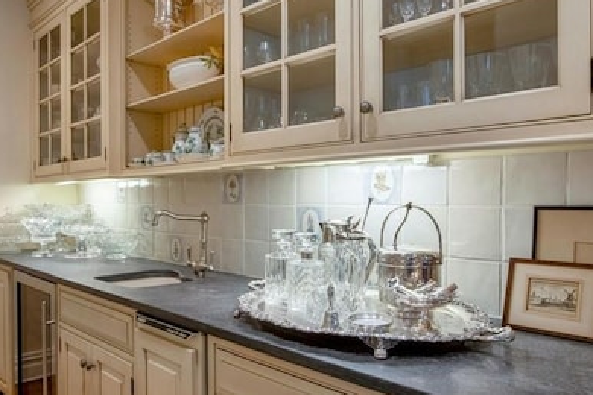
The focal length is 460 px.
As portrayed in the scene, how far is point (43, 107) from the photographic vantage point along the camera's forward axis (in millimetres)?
2827

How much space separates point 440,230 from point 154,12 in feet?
5.62

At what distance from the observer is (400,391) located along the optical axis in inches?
31.4

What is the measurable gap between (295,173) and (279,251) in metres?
0.43

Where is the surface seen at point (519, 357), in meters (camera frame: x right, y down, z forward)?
(0.45, 0.33, 0.95)

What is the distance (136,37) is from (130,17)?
0.10 m

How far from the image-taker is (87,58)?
7.71ft

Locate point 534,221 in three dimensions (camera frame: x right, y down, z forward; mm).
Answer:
(604, 60, 1190)

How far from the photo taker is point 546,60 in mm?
947

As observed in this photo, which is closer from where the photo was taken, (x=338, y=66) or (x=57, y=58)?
(x=338, y=66)

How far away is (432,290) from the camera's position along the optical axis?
1.05 metres

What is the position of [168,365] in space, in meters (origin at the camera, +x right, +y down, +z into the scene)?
(-0.37, 0.48, 1.30)

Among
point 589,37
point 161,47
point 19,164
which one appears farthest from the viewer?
point 19,164

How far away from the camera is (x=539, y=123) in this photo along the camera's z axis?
3.02 feet

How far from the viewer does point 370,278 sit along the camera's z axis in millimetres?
1353

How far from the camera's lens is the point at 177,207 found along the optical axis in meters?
2.30

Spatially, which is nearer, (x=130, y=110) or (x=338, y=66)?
(x=338, y=66)

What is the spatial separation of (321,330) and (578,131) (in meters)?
0.64

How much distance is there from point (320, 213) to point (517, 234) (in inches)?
25.8

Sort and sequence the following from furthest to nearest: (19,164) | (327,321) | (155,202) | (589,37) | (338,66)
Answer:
(19,164) > (155,202) > (338,66) > (327,321) > (589,37)

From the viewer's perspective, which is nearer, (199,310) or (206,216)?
(199,310)

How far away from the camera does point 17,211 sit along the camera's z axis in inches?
114

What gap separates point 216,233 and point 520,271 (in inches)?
50.9
